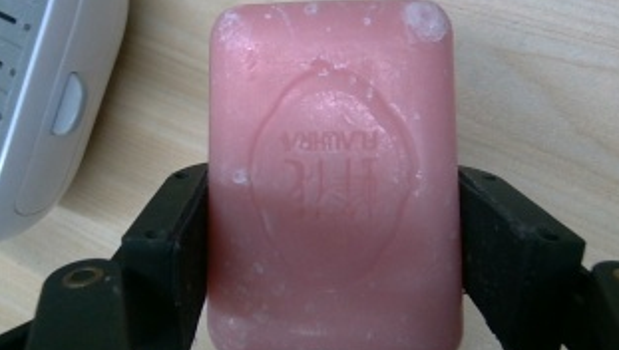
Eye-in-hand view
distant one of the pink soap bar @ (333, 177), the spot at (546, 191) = The spot at (546, 191).
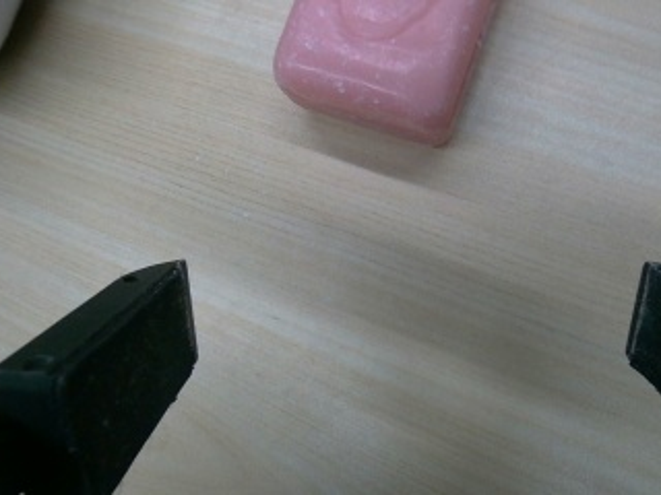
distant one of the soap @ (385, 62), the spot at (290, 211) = The spot at (290, 211).
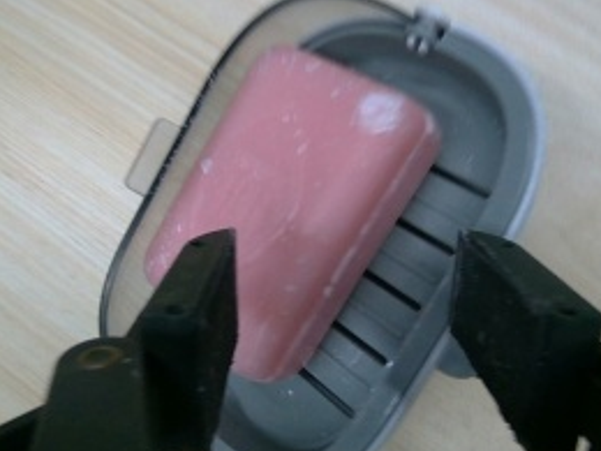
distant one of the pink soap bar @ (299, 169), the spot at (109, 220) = The spot at (109, 220).
